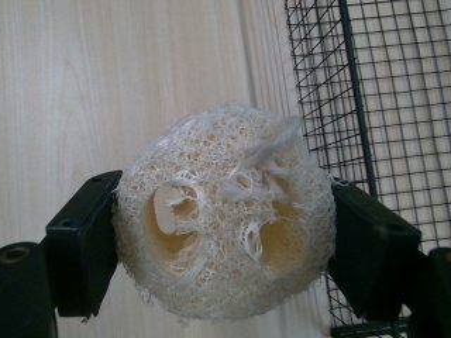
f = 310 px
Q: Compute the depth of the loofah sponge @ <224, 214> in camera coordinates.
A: about 7.2 centimeters
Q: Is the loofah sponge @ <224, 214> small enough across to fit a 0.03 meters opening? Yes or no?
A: no
